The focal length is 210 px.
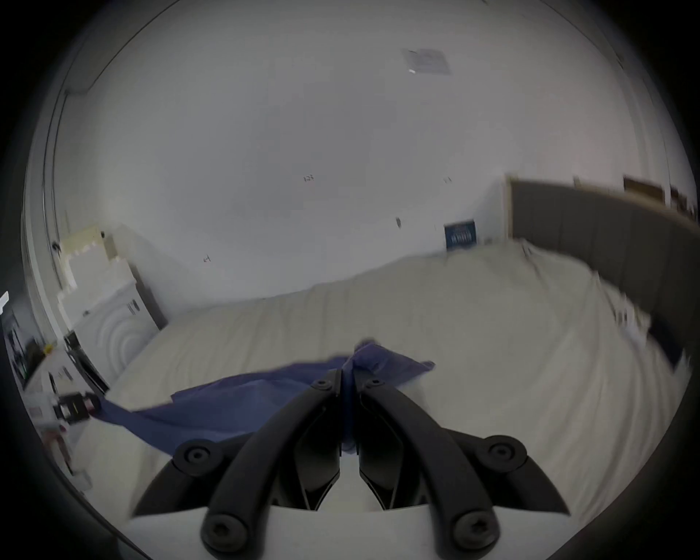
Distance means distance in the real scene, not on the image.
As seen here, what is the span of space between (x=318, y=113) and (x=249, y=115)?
0.316 meters

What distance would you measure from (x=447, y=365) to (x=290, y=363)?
0.364 metres

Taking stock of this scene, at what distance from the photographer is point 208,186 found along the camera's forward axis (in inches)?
30.67

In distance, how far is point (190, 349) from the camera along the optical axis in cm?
62.2

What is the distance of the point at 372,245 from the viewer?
36.84 inches

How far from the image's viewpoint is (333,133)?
0.732 m

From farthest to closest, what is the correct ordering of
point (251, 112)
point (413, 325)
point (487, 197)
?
1. point (487, 197)
2. point (251, 112)
3. point (413, 325)

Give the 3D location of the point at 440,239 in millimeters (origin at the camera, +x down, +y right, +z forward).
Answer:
(-199, 440, 934)

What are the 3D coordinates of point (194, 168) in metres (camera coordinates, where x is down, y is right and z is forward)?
(-0.547, -0.763, 0.732)

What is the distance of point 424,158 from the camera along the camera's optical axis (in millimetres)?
783

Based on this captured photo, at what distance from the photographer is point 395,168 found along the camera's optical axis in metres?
0.802

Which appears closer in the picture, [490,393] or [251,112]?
[490,393]

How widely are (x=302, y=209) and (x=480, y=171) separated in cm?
87.6

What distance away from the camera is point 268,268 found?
95.7cm

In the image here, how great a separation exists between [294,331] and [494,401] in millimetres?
548

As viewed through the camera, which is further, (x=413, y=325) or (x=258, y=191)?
(x=258, y=191)

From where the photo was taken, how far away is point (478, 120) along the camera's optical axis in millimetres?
690

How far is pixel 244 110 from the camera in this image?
2.123 ft

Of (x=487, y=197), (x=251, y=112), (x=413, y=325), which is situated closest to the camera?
(x=413, y=325)

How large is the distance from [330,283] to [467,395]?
0.697 metres

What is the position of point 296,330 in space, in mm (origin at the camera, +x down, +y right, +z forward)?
(154, -165, 617)

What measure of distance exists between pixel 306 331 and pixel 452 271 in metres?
0.543
